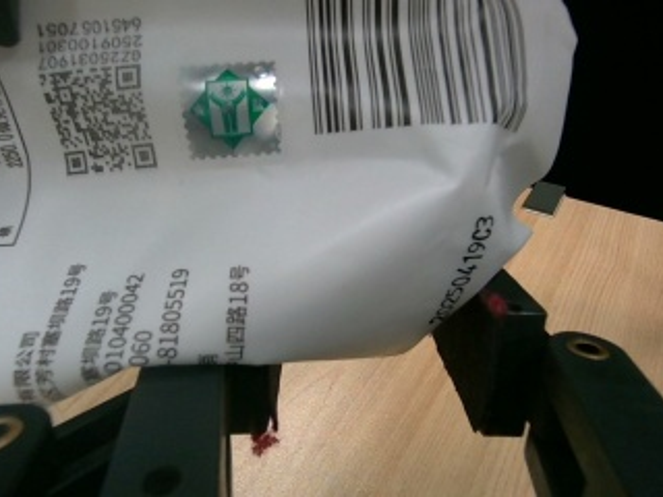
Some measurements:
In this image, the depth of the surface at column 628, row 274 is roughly 258mm.
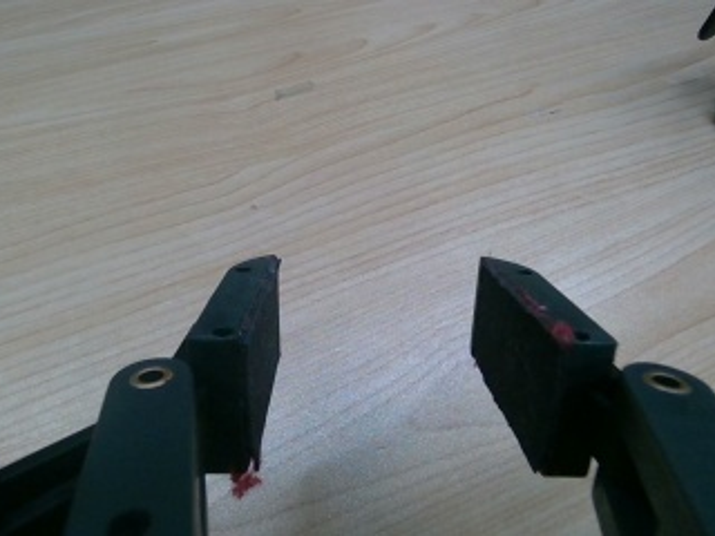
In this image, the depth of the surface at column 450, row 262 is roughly 174mm.
